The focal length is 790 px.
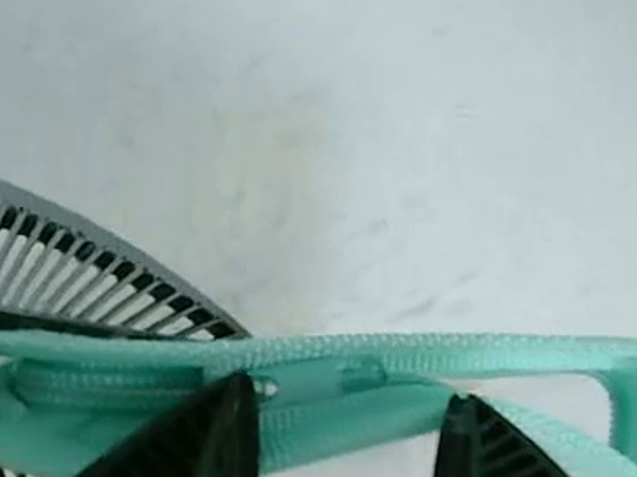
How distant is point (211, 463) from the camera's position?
10.9cm

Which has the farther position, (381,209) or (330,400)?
(381,209)

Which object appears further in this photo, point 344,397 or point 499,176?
point 499,176

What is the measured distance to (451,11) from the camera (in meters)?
0.332

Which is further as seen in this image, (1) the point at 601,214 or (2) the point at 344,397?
(1) the point at 601,214

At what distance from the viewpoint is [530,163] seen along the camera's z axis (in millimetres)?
336

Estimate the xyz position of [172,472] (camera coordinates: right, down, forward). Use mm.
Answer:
(-19, 31, 103)

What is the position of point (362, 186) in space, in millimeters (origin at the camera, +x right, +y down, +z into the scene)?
(17, -20, 317)

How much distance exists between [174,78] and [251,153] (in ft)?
0.133

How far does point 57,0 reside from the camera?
0.294m

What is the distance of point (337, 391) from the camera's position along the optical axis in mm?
141

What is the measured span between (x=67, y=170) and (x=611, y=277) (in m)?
0.224

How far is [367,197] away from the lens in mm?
317

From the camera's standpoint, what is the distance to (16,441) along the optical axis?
0.133 m

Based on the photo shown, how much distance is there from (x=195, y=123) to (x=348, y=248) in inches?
2.99

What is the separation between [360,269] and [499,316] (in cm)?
6.1

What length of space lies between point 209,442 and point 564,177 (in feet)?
0.860

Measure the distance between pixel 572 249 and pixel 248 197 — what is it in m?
0.137

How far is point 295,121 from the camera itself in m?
0.312

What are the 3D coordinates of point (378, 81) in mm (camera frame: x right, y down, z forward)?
(23, -62, 322)

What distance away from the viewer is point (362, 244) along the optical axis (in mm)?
315
